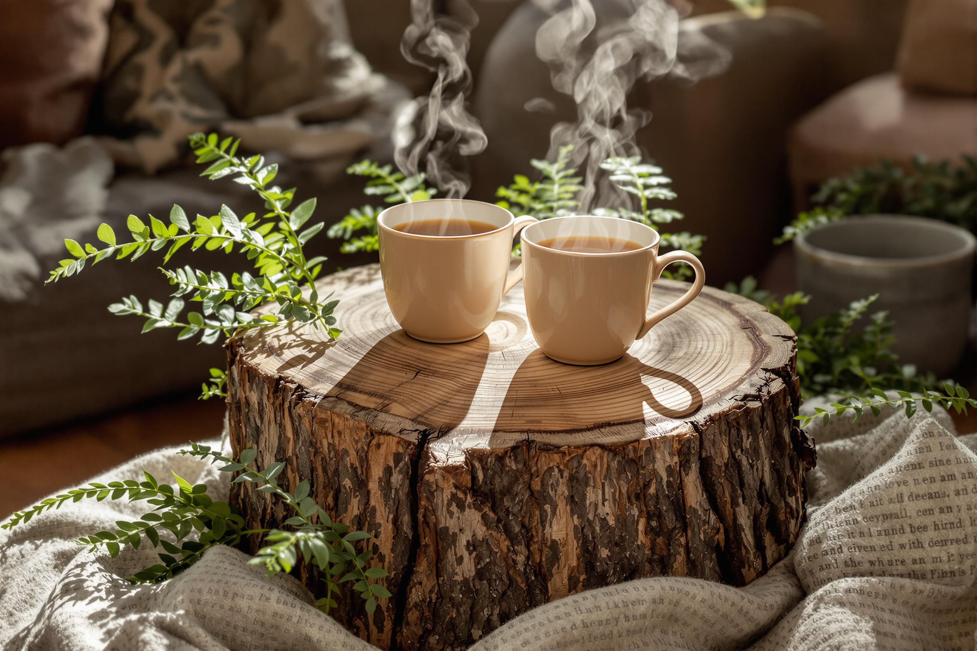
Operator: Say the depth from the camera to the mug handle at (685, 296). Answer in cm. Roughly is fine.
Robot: 84 centimetres
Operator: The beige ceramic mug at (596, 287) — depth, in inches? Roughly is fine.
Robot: 32 inches
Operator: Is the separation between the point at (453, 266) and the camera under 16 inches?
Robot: No
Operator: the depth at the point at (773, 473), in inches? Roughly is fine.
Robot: 33 inches
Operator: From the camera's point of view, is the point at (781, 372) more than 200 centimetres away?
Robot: No
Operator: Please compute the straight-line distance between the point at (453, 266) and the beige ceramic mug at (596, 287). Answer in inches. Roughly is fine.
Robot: 4 inches
